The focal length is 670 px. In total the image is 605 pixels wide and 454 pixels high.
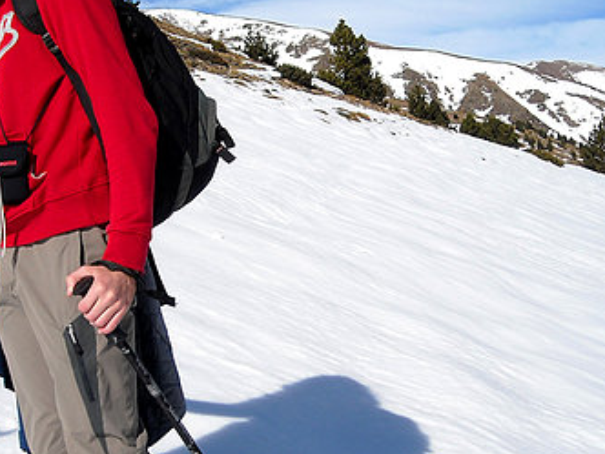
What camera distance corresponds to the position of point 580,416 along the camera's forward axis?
5.69 metres

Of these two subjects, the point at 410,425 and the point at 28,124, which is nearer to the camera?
the point at 28,124

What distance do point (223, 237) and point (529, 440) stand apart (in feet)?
12.6

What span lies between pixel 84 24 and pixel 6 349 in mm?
990

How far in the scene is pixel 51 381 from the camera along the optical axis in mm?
1942

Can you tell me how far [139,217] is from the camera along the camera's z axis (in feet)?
5.29

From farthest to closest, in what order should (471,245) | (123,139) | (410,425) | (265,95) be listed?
1. (265,95)
2. (471,245)
3. (410,425)
4. (123,139)

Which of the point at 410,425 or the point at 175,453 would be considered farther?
the point at 410,425

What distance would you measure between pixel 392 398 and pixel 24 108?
3789 millimetres

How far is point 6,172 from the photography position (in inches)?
66.6

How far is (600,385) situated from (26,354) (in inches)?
230

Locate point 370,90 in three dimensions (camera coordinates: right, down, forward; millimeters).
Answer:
(3744, -7747, 38447)

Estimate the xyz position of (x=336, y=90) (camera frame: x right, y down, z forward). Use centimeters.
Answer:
(139, -595, 2939)

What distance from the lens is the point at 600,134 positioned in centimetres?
6020

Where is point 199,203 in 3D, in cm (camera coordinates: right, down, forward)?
(-138, -32, 886)

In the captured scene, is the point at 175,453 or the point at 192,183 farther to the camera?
the point at 175,453

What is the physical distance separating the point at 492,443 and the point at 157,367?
3353 millimetres

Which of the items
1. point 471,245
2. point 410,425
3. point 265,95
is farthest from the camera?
point 265,95

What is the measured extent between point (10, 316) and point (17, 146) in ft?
1.79

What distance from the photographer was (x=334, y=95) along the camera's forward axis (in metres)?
24.5

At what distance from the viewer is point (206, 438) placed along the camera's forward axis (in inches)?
140

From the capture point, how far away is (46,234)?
1.76 m

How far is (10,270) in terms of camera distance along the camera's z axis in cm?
188
